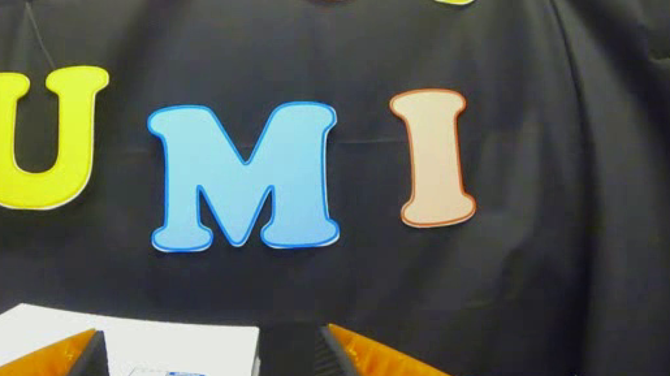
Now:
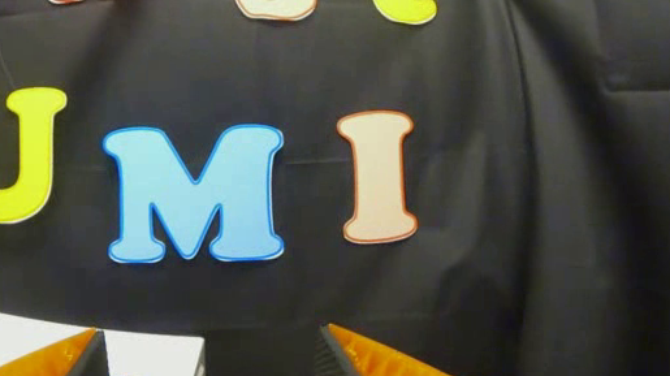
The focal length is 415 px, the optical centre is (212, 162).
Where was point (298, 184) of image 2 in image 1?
[352, 164]
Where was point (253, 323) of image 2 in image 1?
[308, 314]
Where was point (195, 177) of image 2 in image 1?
[245, 158]
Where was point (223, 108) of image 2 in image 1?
[272, 86]
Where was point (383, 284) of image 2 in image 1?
[444, 270]
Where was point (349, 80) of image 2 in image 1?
[398, 58]
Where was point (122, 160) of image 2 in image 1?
[168, 141]
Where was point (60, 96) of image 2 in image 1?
[102, 75]
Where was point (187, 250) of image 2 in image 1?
[237, 237]
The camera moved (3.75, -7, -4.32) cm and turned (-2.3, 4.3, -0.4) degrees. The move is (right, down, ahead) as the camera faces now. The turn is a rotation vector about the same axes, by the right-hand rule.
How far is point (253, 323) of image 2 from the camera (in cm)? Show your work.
In image 1: (308, 314)
Lens distortion: too large to triangulate
Estimated depth ≈ 76.5 cm
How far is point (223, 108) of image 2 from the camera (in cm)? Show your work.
In image 1: (272, 86)
Lens distortion: too large to triangulate
Estimated depth ≈ 78.2 cm
